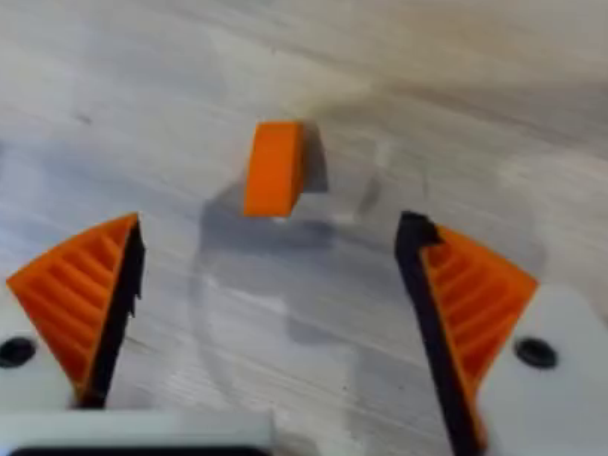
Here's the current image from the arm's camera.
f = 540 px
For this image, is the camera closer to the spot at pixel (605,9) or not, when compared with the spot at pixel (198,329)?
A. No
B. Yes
B.
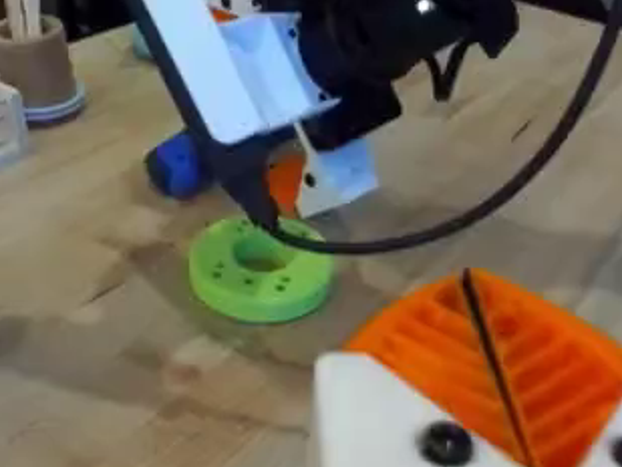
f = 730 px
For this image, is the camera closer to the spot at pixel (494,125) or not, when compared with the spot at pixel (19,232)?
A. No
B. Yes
A.
